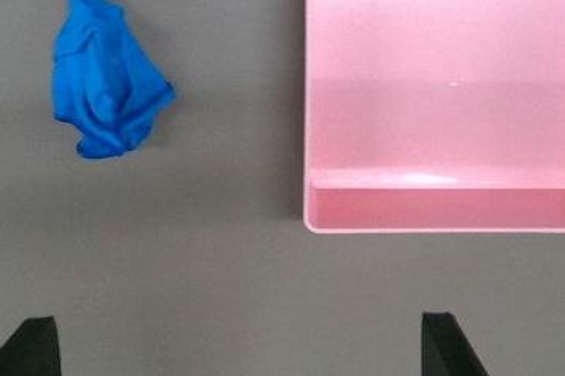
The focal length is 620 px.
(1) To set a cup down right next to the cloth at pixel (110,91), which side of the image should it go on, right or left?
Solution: left
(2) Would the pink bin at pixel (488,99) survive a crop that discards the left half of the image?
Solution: yes
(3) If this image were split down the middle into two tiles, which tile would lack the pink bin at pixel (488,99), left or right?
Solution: left
